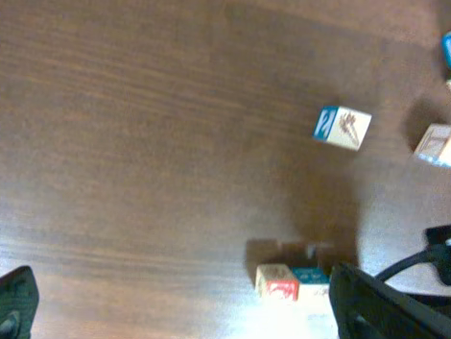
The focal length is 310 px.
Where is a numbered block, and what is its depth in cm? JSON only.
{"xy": [342, 127], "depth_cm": 26.0}
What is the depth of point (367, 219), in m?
0.312
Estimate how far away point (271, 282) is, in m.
0.289
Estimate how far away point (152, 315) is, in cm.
32.1
